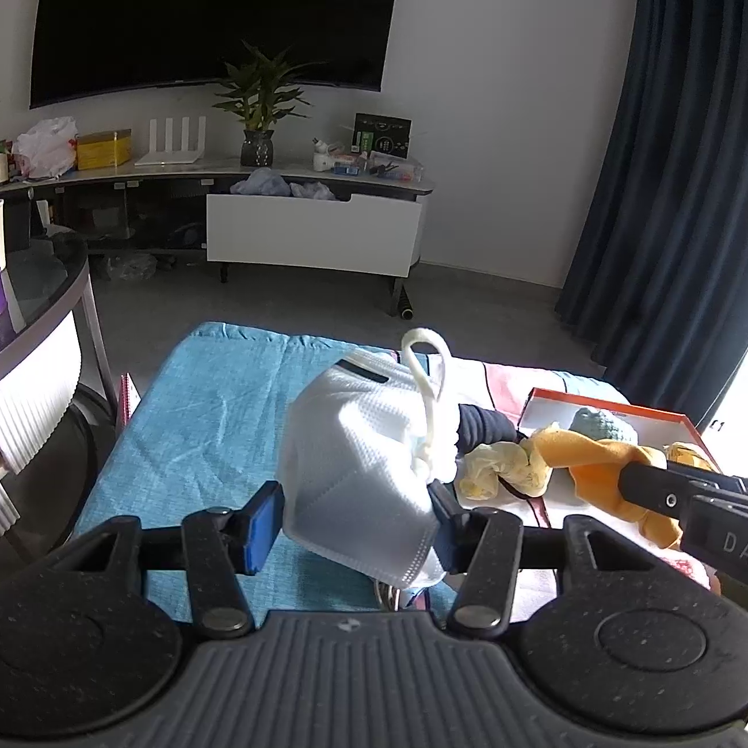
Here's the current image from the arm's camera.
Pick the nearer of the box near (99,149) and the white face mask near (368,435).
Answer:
white face mask
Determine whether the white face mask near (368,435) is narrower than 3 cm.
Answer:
No
